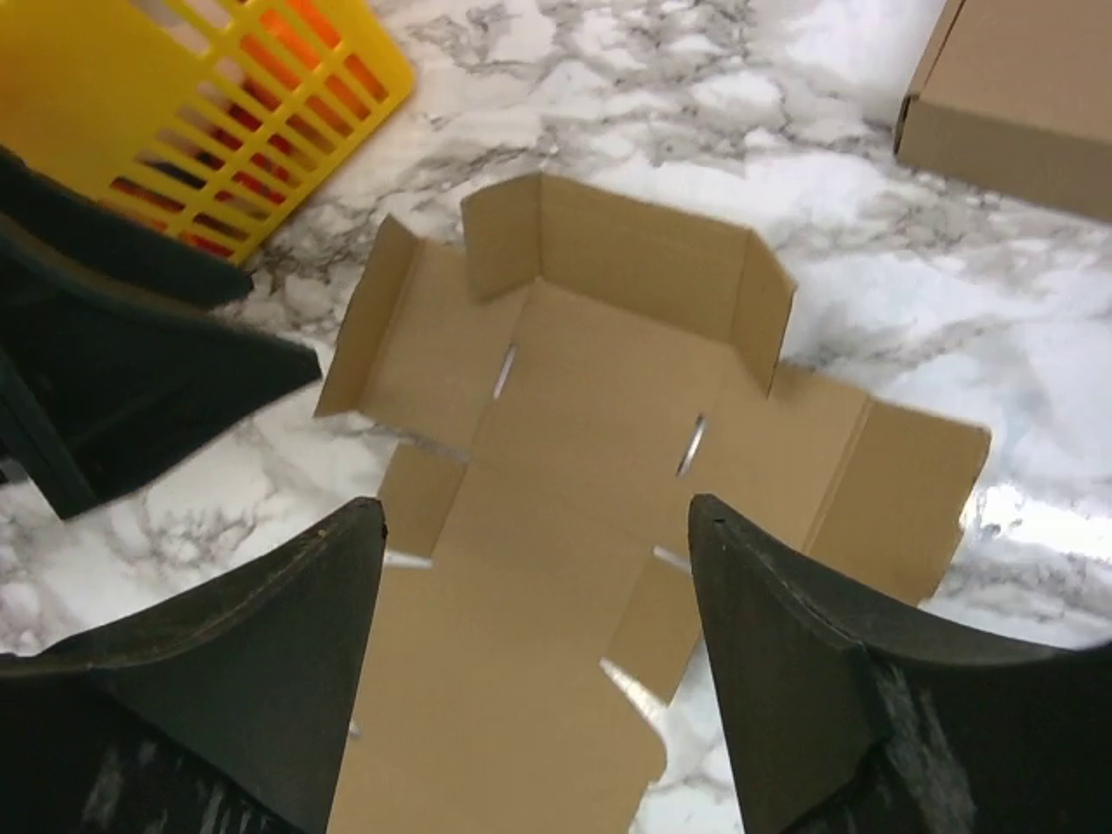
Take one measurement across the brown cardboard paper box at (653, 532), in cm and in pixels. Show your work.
Physical span ~ 25.7 cm
Edges: (653, 205), (653, 779)
Span in the image = 779 - 205 = 574 px
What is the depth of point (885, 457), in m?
0.264
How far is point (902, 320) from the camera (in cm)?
29.6
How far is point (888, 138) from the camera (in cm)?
30.6
